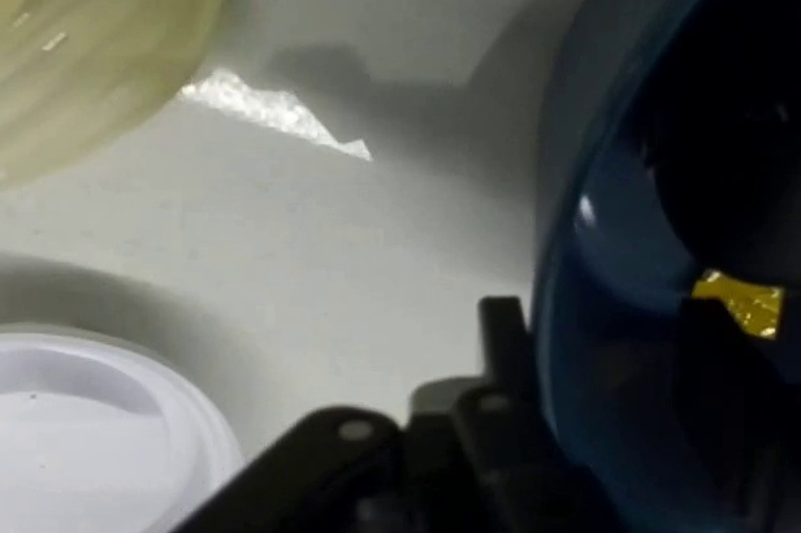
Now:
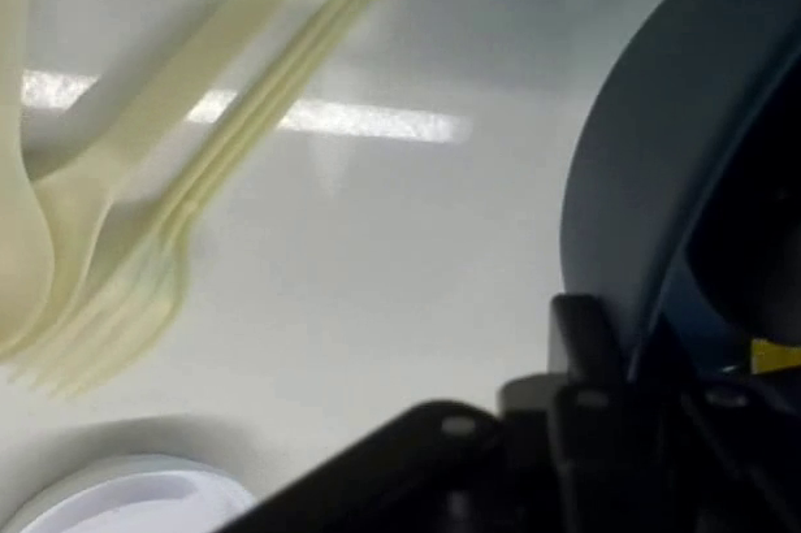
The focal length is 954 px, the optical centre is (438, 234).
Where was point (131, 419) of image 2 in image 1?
[83, 266]
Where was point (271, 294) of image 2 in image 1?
[315, 134]
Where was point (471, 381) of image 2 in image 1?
hidden
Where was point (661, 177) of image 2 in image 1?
moved
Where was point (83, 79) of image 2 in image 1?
out of view
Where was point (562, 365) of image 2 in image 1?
on the gripper
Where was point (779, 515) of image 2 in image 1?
on the gripper
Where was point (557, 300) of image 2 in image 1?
on the gripper
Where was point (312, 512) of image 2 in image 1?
on the gripper
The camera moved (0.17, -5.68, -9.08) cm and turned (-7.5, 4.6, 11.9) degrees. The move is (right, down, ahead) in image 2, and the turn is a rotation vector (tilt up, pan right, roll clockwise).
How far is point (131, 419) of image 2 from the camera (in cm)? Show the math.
Same point in image 1: (83, 266)
Lens distortion: small
Without the rotation = (83, 266) rotated by (7.5, -4.6, -11.9) degrees = (-4, 224)
Parallax in y = 224 - 419 = -195 px
Pixels from centre = 224 - 234 = -10 px
Depth = (focal length · move down - pixels from centre · move ahead) / parallax = (954 · (-5.68) - (-10) · (-9.08)) / (-195) = (-5418.72 - 90.8) / (-195) = -5509.52 / (-195) = 28.3 cm
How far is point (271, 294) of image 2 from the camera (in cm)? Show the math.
Same point in image 1: (315, 134)
Lens distortion: small
Without the rotation = (315, 134) rotated by (7.5, -4.6, -11.9) degrees = (201, 41)
Parallax in y = 41 - 294 = -253 px
Pixels from centre = 41 - 234 = -193 px
Depth = (focal length · move down - pixels from centre · move ahead) / parallax = (954 · (-5.68) - (-193) · (-9.08)) / (-253) = (-5418.72 - 1752.44) / (-253) = -7171.16 / (-253) = 28.3 cm
